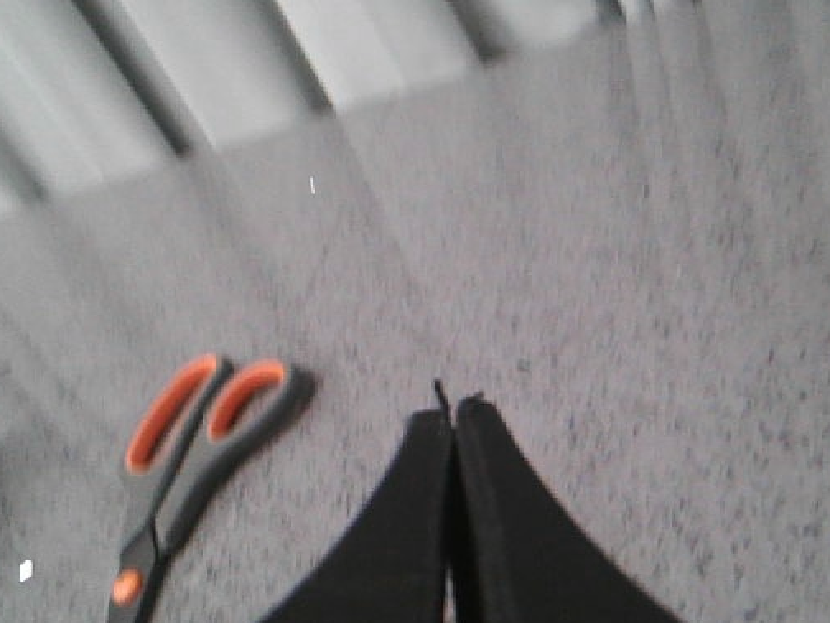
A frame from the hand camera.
L/R of the scissors at x=181, y=487 w.r.t. gripper:
left
gripper advance needed to reach the scissors at x=181, y=487 (centimeters):
16
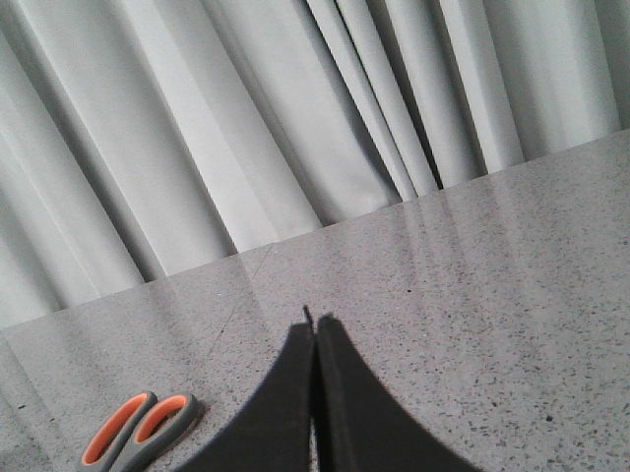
L/R of the scissors at x=140, y=429 w.r.t. gripper:
left
gripper advance needed to reach the scissors at x=140, y=429 (centimeters):
16
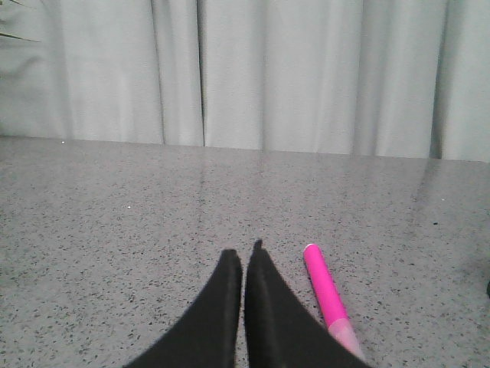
L/R of the pen at x=327, y=295 w.r.t. gripper:
right
gripper advance needed to reach the pen at x=327, y=295 (centimeters):
12
